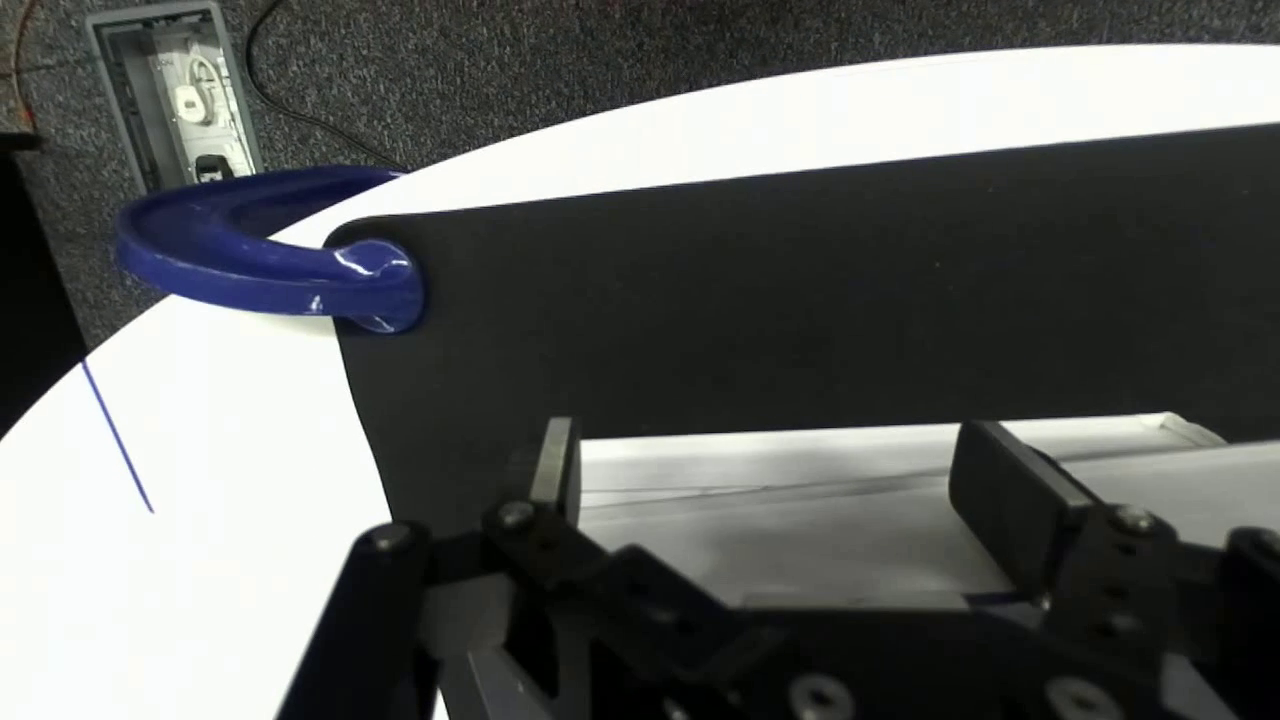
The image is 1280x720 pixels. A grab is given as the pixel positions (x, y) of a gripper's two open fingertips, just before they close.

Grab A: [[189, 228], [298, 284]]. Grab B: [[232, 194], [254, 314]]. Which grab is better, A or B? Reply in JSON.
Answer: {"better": "B", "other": "too_narrow"}

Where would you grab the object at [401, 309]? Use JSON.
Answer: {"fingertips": [[249, 173], [289, 343]]}

